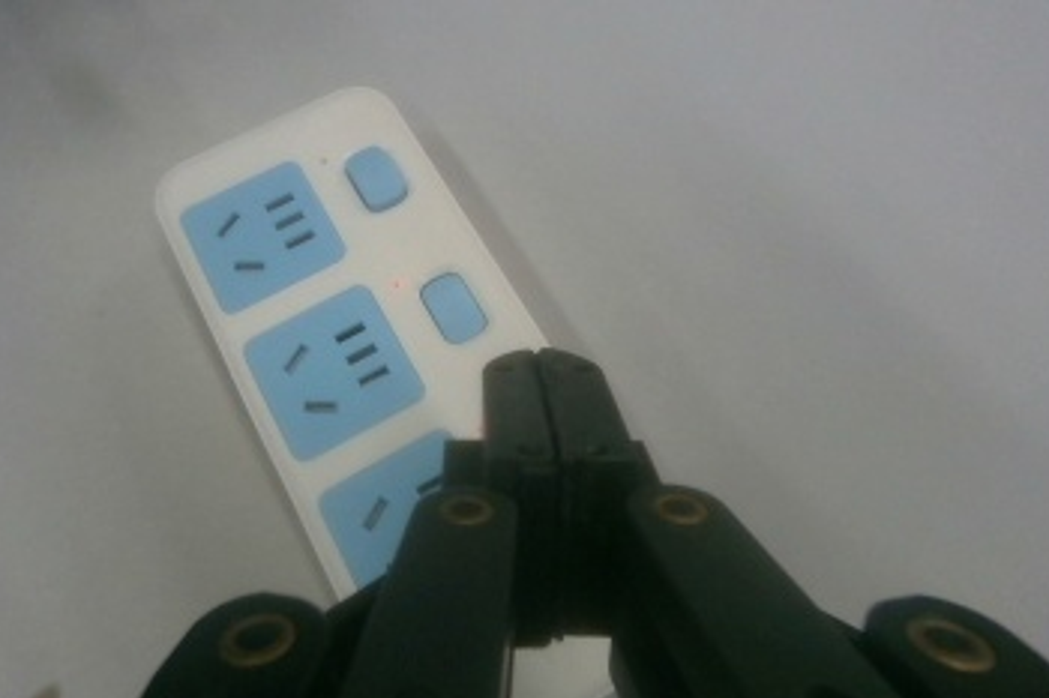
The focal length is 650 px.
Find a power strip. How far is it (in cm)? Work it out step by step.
Position in the image: (361, 307)
Edge pixels: (241, 390), (498, 267)
Span in pixels = √((498 - 241)² + (390 - 267)²) = 285 px
True span ≈ 6.9 cm
Distance = focal length · true span / span in pixels = 650 · 6.9 / 285 = 15.7 cm
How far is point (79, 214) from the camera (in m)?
0.20
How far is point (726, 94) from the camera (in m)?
0.21
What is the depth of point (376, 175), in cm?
16.9
